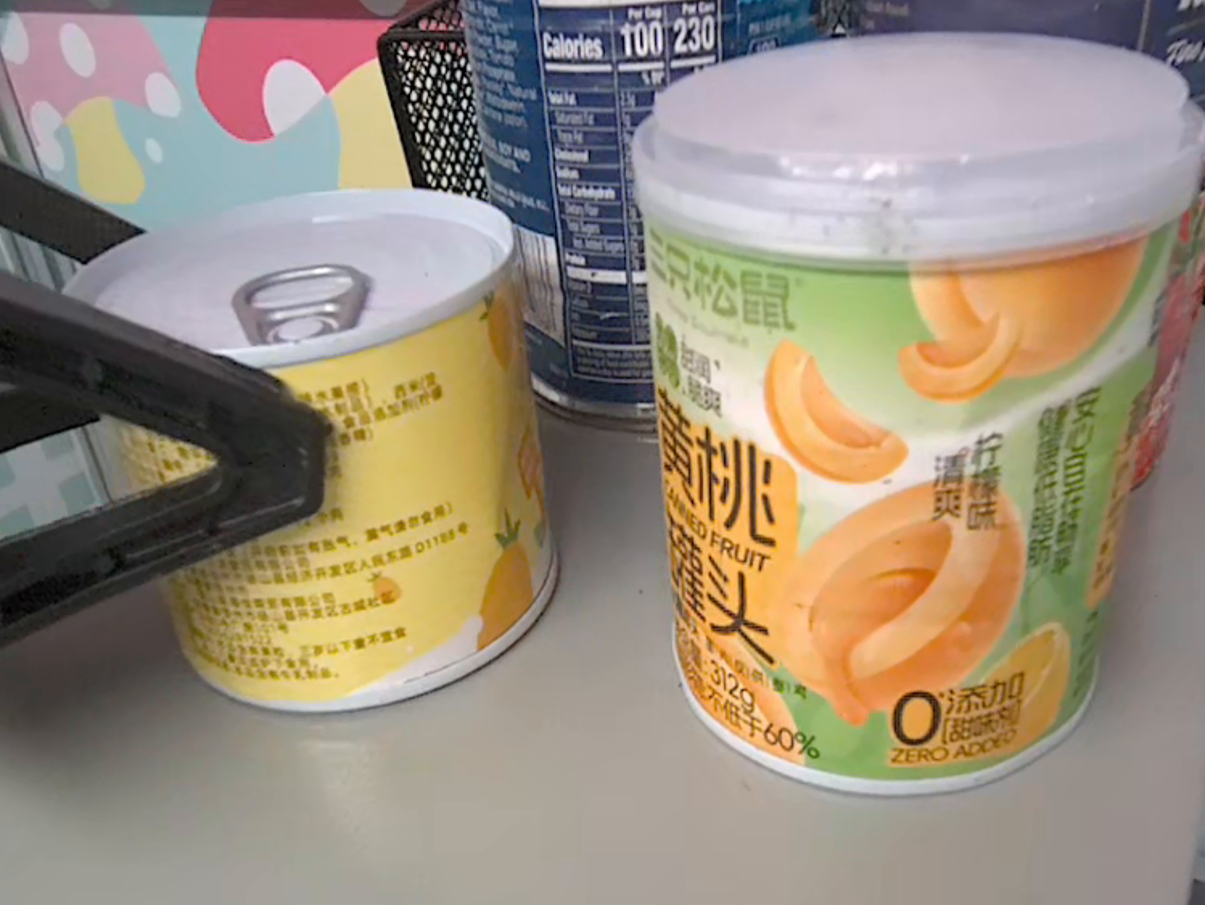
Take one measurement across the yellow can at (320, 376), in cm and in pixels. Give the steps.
Real size ~ 9.0 cm
Edges: (274, 201), (406, 696)
Apparent size = sqrt((406 - 274)**2 + (696 - 201)**2) = 512 px
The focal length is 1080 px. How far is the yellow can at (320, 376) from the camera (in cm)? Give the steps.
Depth = focal length * real size / apparent size = 1080 * 9.0 / 512 = 19.0 cm
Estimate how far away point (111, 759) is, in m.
0.182
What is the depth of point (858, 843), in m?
0.160
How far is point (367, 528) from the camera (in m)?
0.171
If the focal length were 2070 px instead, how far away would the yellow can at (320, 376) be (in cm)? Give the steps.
Depth = focal length * real size / apparent size = 2070 * 9.0 / 512 = 36.4 cm
